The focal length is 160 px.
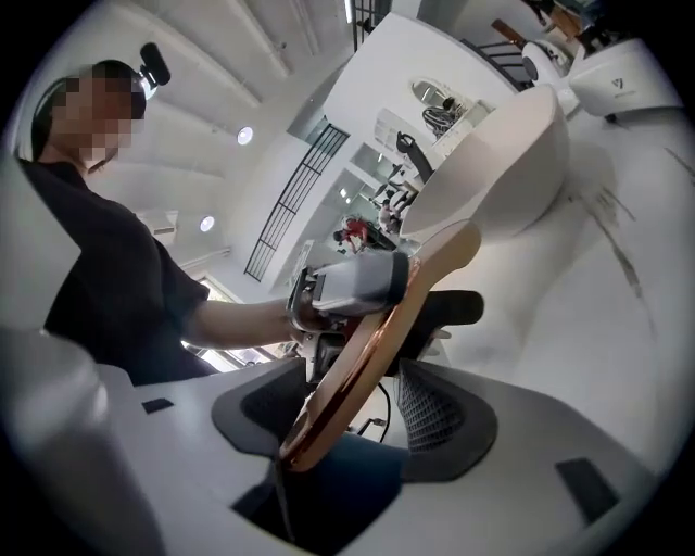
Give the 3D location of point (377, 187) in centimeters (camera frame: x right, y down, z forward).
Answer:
(86.3, -275.3, 448.8)

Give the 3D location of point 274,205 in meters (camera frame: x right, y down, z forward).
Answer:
(-2.490, -2.468, 4.957)

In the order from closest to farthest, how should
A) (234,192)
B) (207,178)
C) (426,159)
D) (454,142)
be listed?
(426,159)
(454,142)
(207,178)
(234,192)

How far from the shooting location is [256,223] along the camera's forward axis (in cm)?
519.7

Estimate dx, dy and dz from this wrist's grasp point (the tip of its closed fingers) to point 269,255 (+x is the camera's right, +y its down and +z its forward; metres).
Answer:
(-2.851, -0.910, 5.488)

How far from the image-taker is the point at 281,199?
15.985ft

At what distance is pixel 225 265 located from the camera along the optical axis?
5.273 metres

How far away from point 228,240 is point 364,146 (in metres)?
5.865

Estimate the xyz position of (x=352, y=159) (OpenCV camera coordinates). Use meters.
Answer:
(0.117, -3.617, 4.282)

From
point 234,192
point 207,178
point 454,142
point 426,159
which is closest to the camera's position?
point 426,159

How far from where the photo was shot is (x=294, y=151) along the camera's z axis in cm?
430.9

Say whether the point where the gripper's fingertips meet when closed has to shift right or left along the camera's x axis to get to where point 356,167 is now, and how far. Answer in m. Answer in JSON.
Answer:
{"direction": "right", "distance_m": 0.252}

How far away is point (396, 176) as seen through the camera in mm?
3704

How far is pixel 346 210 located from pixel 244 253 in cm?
461.6

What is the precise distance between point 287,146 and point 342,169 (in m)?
2.069

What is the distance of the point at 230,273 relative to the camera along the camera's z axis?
17.373 ft

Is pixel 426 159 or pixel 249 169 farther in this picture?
pixel 249 169

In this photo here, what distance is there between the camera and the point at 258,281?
6.010m

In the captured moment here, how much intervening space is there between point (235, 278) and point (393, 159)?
636.2 cm

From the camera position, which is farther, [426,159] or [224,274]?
[224,274]

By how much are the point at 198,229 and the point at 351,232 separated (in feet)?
17.303

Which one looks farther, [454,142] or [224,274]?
[224,274]

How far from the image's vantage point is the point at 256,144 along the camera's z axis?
13.790 feet

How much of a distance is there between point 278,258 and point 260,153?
376.4cm

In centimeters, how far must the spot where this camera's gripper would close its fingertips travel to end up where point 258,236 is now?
636.3

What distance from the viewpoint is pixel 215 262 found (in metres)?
5.010
